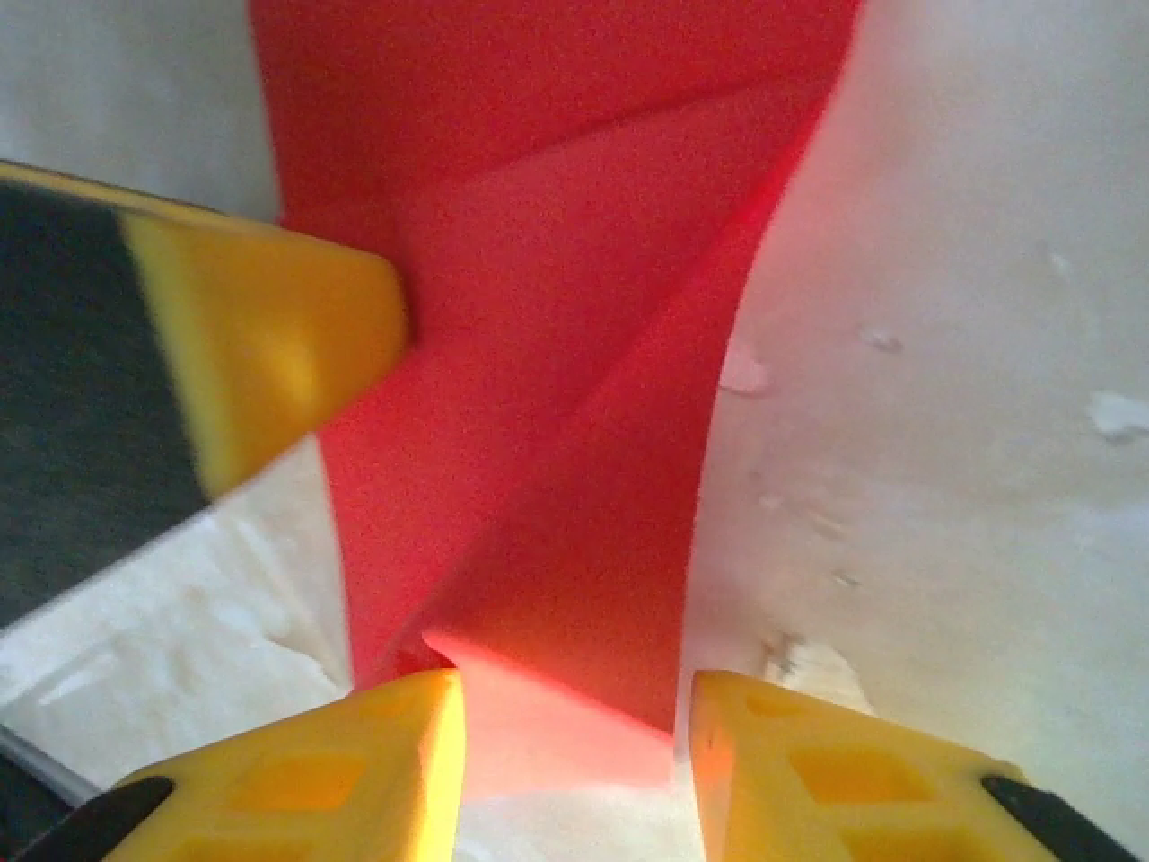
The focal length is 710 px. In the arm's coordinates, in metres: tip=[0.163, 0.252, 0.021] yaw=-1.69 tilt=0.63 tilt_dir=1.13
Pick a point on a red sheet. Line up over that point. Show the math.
Red sheet: at (568, 169)
Going straight down, the gripper lands at: (627, 661)
Gap right in the image ~ -0.010 m
Gap up in the image ~ 0.068 m
Image right, in the arm's axes = (cos(yaw), sin(yaw)) = (cos(-1.69), sin(-1.69)) = (-0.119, -0.993)
Image up, in the arm's axes = (-sin(yaw), cos(yaw)) = (0.993, -0.119)
Move = gap right * image right + gap up * image up = -0.010 * (-0.119, -0.993) + 0.068 * (0.993, -0.119) = (0.069, 0.002) m
Goal = tip + move = (0.163, 0.252) + (0.069, 0.002) = (0.232, 0.254) m
Length of the move = sqrt(0.069**2 + 0.002**2) = 0.069 m
Lined up before the move (within 0.02 m)? 0.069 >= 0.02, so no
